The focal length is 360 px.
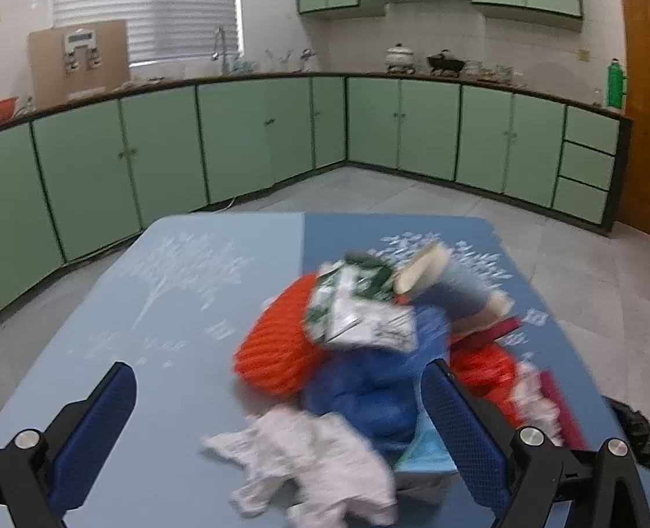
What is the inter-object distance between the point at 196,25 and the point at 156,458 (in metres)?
2.570

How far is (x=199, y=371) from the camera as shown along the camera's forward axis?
28.5cm

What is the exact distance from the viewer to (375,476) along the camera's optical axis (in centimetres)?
16.4

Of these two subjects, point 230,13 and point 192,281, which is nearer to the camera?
point 192,281

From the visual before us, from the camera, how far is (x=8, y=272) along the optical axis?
1.063 meters

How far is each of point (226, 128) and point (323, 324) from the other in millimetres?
1874

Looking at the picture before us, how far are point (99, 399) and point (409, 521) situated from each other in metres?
0.199

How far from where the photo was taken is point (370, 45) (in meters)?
2.714

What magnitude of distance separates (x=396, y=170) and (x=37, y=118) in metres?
2.337

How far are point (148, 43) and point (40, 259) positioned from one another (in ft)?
4.849

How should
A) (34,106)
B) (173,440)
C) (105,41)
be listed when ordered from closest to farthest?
(173,440) → (34,106) → (105,41)

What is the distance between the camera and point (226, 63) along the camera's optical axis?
2127 mm

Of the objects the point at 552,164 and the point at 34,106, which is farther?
the point at 552,164

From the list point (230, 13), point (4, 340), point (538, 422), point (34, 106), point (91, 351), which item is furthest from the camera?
point (230, 13)

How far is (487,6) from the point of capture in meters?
1.706

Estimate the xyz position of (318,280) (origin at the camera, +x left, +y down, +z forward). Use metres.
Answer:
(0.005, 0.014, 0.295)

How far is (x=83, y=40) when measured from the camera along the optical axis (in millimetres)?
1174

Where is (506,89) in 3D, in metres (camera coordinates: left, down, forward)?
(-1.174, -1.070, 1.826)

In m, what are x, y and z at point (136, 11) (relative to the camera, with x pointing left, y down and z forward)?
(1.108, -1.583, 1.546)

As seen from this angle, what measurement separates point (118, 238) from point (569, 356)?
5.869 ft

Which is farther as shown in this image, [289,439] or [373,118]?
[373,118]

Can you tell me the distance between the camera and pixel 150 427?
0.749 ft

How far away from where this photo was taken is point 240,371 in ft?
0.836
